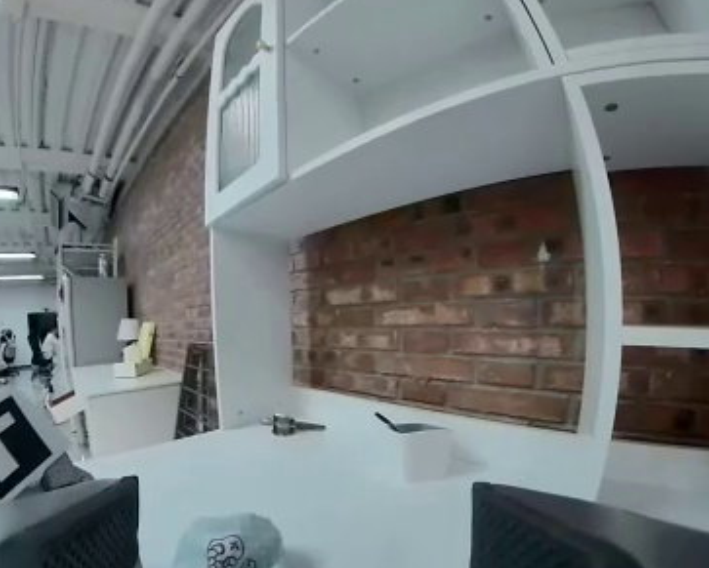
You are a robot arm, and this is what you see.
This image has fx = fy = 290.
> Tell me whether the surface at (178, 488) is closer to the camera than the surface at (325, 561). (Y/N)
N
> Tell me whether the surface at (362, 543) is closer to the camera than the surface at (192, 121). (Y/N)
Y
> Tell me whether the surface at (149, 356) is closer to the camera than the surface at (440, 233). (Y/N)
N
